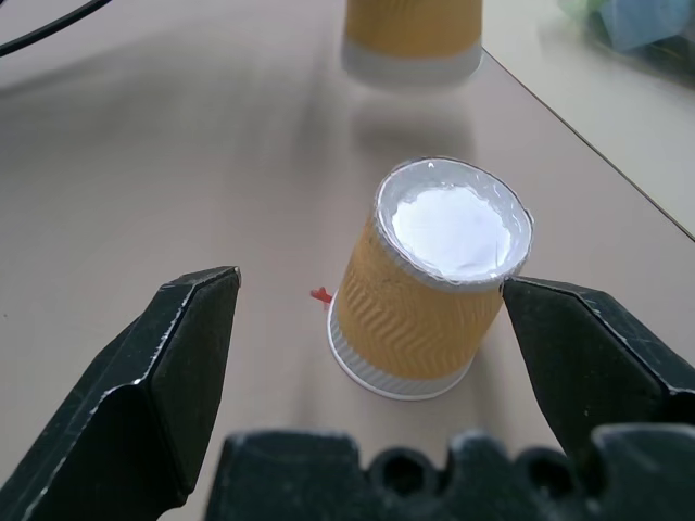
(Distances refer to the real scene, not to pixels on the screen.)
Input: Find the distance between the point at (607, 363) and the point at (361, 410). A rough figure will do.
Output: 12 centimeters
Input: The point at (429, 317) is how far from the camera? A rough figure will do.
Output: 14 centimeters
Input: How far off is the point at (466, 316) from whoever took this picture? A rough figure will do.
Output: 14 centimeters
